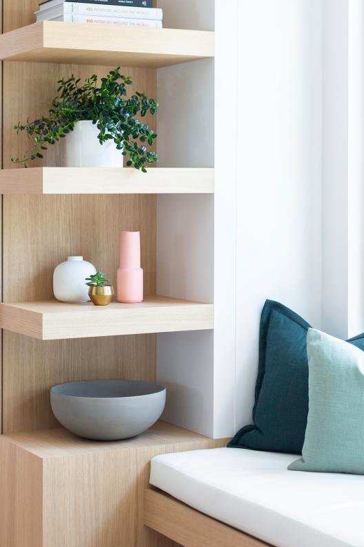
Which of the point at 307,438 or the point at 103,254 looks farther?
the point at 103,254

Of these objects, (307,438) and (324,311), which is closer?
(307,438)

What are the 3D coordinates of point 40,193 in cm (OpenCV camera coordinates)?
(-38, -22, 261)

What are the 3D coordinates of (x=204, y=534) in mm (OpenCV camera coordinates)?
(56, 666, 2504)

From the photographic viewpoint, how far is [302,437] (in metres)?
2.72

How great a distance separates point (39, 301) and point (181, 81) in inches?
31.6

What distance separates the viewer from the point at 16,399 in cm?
294

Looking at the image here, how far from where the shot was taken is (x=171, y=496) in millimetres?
2674

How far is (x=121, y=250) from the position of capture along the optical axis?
291 centimetres

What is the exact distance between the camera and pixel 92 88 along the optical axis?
2.77m

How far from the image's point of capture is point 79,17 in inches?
104

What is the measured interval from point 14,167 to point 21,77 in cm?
27

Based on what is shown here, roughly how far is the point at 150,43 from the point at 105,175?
397 mm

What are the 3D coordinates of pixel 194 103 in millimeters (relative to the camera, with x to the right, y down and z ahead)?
(38, -515, 2913)

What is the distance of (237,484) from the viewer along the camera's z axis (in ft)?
8.00

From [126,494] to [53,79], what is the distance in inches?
49.5

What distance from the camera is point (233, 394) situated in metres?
2.90

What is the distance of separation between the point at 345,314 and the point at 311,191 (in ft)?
1.31

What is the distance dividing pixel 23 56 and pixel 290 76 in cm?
82

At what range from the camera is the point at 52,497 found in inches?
104
